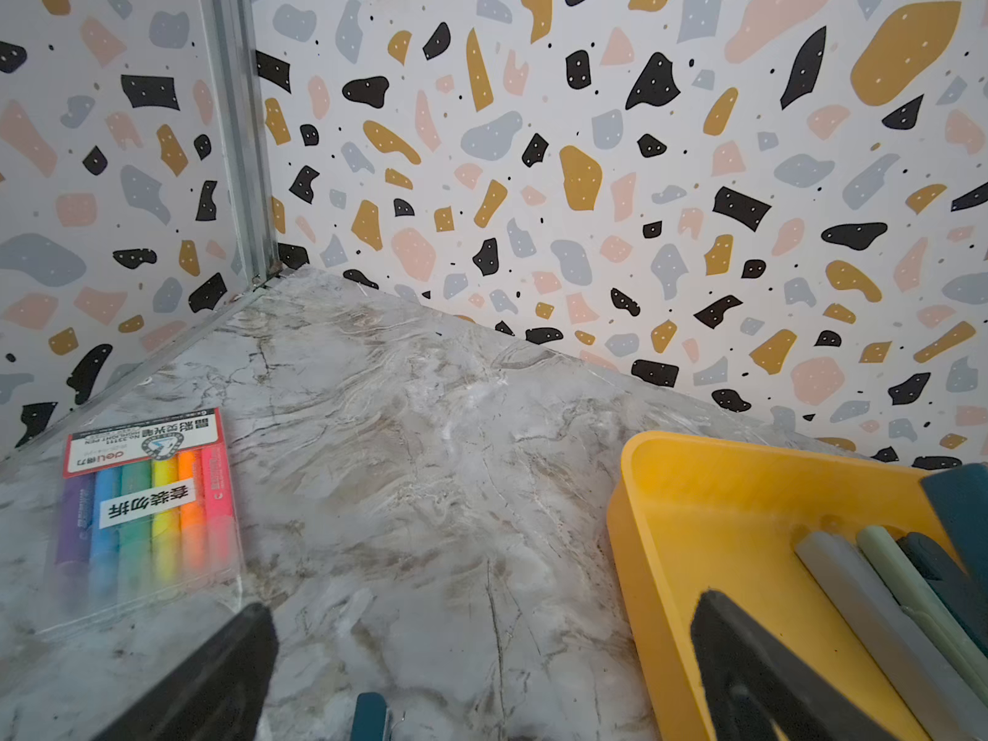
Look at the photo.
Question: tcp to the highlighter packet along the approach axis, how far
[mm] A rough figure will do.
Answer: about 128 millimetres

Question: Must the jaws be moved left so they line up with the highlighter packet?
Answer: yes

